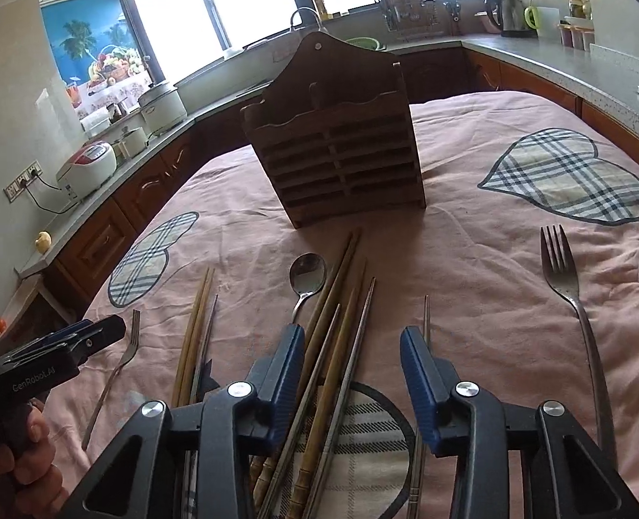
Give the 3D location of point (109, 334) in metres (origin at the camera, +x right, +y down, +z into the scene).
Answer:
(-0.144, 0.051, 0.163)

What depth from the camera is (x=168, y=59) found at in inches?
66.54

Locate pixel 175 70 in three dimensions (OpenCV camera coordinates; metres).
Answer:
(-1.125, -1.394, 1.752)

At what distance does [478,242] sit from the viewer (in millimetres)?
204

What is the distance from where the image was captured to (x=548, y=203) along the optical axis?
0.653 ft

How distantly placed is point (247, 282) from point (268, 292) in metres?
0.031

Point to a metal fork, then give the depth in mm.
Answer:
(570, 291), 142 mm

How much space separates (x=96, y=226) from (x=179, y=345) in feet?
3.140

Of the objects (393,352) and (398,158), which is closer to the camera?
(393,352)

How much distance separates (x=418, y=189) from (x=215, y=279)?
210 mm

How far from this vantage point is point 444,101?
0.458m

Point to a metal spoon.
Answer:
[307, 279]

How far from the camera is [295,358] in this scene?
0.099m

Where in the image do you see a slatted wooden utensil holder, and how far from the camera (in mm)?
[344, 159], 243 mm

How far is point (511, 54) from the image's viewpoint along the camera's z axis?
49.8cm

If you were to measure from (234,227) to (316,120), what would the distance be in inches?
6.91

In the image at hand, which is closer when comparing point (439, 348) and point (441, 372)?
point (441, 372)

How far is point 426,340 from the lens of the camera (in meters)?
0.160

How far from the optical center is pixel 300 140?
0.779ft

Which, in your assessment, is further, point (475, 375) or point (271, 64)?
point (271, 64)
